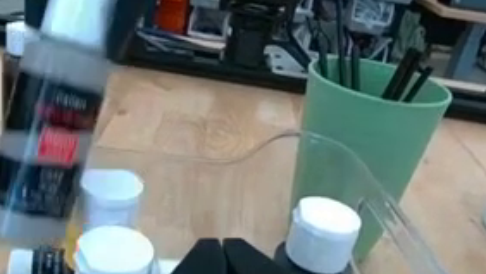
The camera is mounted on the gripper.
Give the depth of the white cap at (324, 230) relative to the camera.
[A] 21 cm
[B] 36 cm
A
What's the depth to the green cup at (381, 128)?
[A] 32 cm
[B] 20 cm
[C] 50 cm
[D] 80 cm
A
